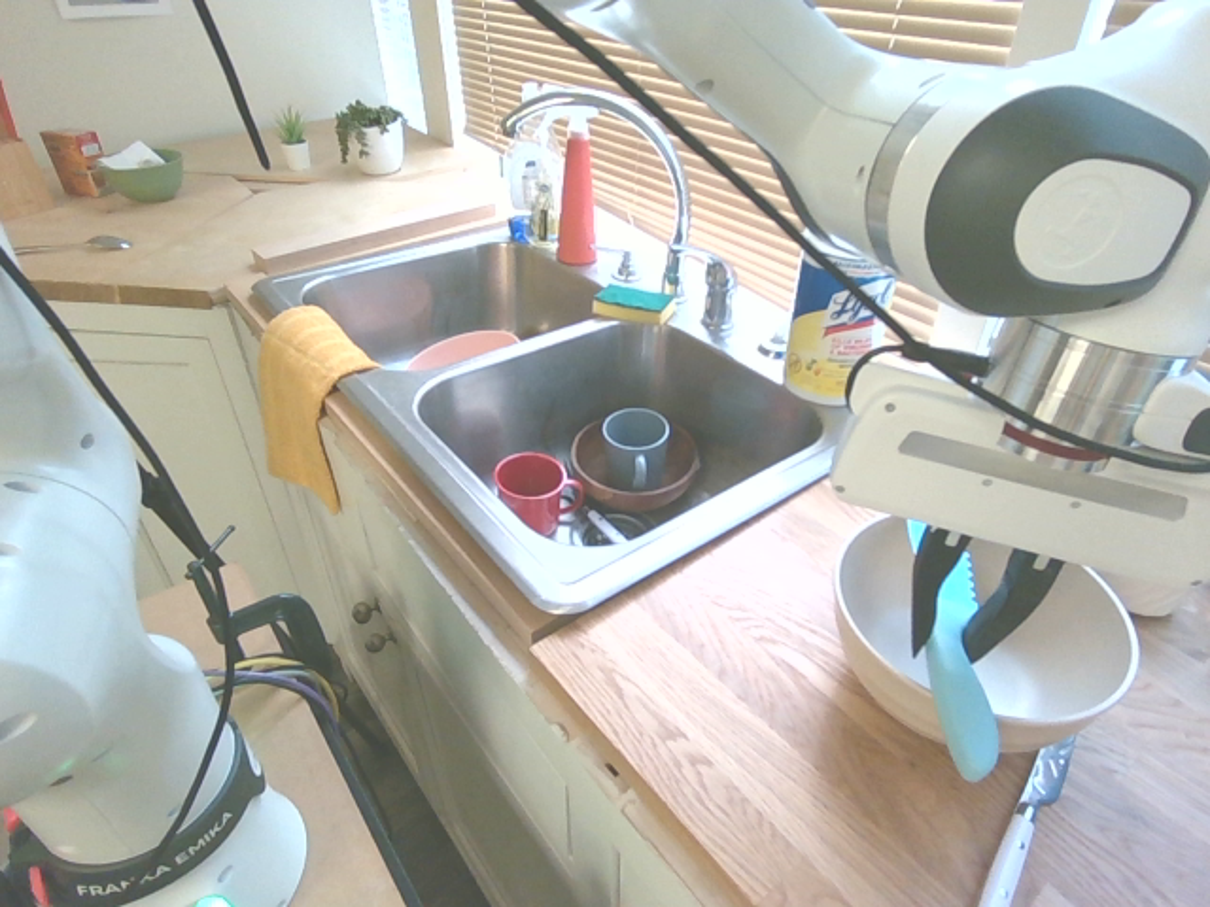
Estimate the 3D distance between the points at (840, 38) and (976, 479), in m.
0.230
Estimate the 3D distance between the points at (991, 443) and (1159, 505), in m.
0.084
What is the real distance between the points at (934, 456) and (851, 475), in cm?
4.3
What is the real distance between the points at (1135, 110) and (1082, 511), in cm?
20.0
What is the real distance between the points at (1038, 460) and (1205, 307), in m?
0.098
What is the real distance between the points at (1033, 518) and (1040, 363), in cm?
9.2
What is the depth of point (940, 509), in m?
0.406
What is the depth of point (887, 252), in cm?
32.0
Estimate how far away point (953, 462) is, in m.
0.393
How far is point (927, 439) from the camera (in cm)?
39.5
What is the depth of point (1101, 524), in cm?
38.3
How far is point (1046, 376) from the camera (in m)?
0.344
